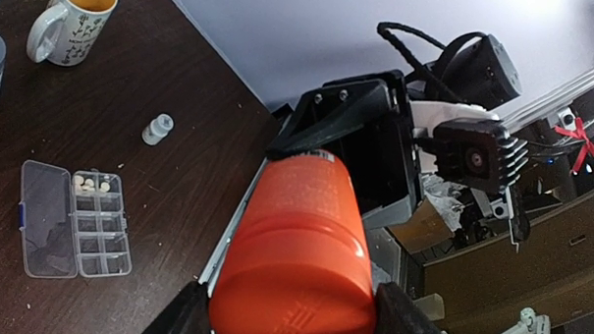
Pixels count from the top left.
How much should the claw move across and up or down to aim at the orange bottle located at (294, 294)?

right 0.0 inches, then up 0.5 inches

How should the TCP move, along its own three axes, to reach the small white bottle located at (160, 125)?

left 7.2 inches, then down 3.4 inches, then forward 13.2 inches

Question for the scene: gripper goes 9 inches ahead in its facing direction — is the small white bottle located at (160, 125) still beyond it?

yep

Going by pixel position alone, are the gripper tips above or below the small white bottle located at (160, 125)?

below

